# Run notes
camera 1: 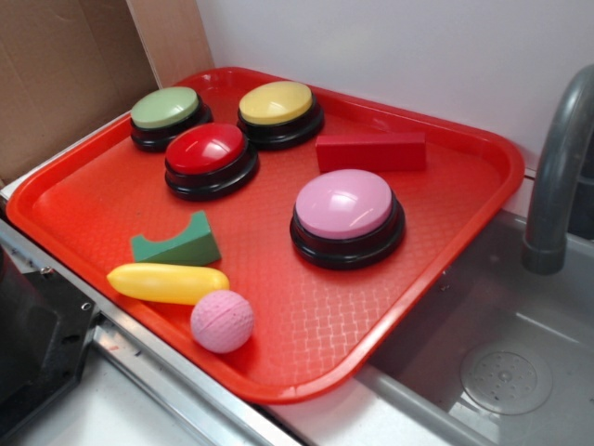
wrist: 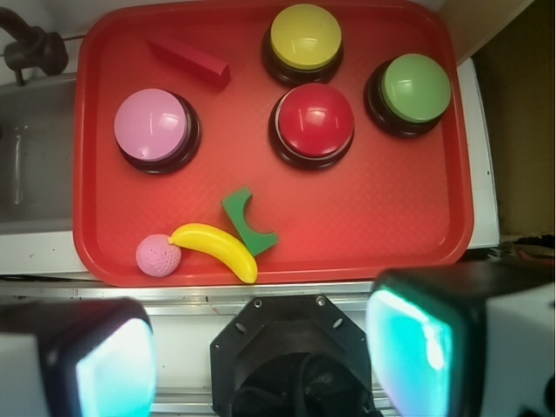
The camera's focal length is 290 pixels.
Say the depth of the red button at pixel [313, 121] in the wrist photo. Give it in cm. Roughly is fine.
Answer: ~27 centimetres.
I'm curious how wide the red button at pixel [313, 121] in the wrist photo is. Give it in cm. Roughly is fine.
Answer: ~8 centimetres.
